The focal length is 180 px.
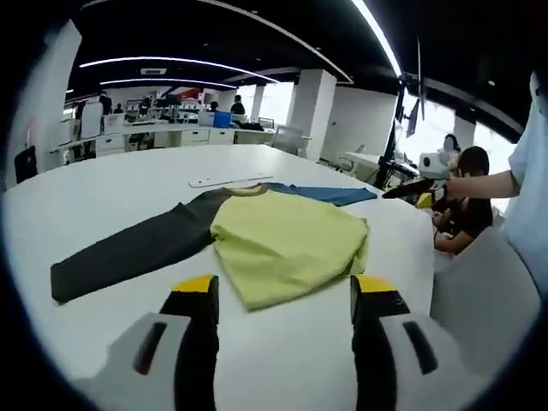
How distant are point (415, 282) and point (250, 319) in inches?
11.41

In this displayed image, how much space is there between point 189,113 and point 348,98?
4.859 m

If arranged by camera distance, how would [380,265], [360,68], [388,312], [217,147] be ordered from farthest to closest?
[360,68], [217,147], [380,265], [388,312]

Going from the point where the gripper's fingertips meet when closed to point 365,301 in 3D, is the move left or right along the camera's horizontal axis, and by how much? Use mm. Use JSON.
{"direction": "right", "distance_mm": 45}

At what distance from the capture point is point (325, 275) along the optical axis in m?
0.224

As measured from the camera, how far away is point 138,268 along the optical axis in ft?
0.562

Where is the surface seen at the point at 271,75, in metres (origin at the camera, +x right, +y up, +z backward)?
(-0.393, 4.187, -4.963)

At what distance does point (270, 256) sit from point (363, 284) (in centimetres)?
16.3

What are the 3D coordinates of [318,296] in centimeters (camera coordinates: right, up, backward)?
(4.7, -12.3, -20.8)

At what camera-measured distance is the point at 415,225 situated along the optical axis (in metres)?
0.469

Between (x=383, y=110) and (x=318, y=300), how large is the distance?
5341mm

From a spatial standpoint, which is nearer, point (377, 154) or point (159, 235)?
point (159, 235)

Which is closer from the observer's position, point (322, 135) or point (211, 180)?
point (211, 180)

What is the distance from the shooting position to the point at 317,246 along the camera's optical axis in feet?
0.938

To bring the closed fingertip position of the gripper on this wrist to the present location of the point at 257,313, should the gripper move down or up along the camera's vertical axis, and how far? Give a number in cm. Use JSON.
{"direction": "down", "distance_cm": 7.5}

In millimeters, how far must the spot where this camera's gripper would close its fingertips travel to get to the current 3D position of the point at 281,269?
109

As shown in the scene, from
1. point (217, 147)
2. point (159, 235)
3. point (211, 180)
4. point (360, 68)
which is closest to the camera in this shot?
point (159, 235)

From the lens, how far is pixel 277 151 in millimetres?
1151

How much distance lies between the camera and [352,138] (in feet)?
15.397

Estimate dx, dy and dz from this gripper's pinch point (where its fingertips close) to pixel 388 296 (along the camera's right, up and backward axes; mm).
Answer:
(59, -1, 49)

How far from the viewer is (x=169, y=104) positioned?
164.47 inches

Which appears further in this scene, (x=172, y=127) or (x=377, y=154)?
(x=377, y=154)

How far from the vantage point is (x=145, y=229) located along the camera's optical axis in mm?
244

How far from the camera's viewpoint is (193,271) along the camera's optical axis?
0.206 metres

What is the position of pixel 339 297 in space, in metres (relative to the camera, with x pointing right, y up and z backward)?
(0.076, -0.129, -0.210)

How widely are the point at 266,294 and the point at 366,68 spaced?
4.860 m

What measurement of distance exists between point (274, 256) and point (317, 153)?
15.917 ft
